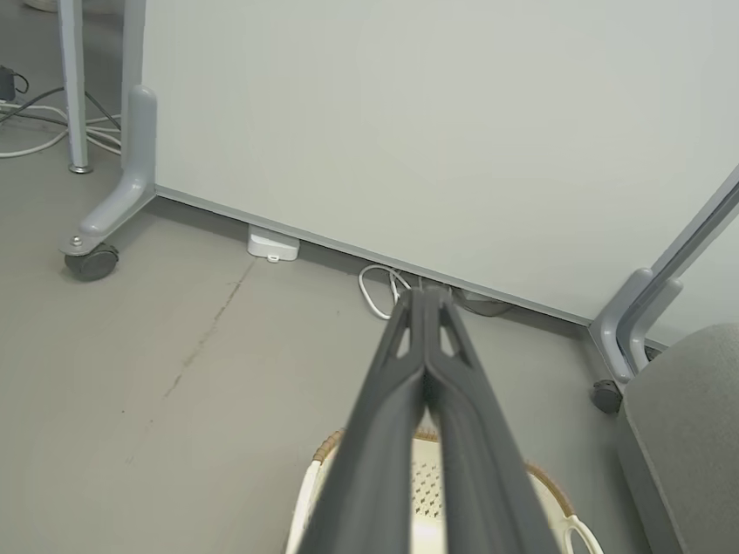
**Question:** Which is the more faraway one, pixel [559, 320] or pixel [119, 374]?
**Answer:** pixel [559, 320]

**Question:** How far does pixel [119, 374] sit from pixel [97, 71] in mm?
**Answer:** 1059 mm

**Question:** So how far away from us is pixel [641, 217] in this picture in mm?
**Answer:** 728 mm

**Question:** Find the depth of pixel [531, 387]. Measure in mm.
**Answer:** 791 mm

**Question:** Could you check if pixel [97, 71] is closer to the camera than 700 mm? Yes or no?
**Answer:** no

**Question:** Along the viewing direction, how far away is pixel [711, 65] in mm?
**Answer:** 563 mm

**Question:** In this picture, how far from the camera is pixel [227, 319] in mm?
**Answer:** 719 mm

